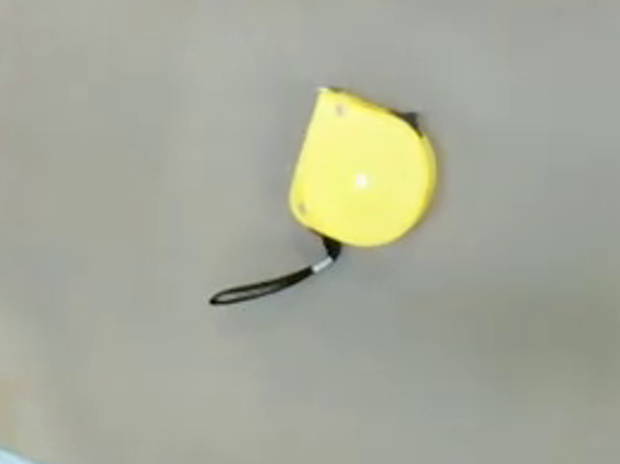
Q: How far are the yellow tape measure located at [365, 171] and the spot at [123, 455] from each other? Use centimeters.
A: Approximately 21 centimeters.
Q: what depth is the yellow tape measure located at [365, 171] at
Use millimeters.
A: I'd say 358 millimeters.
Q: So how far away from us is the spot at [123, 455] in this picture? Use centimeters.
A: Looks like 45 centimeters.
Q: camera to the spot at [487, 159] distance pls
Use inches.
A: I'd estimate 14 inches.
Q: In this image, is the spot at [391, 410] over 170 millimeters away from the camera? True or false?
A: true
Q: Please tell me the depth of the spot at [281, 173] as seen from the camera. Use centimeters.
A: Maybe 39 centimeters.
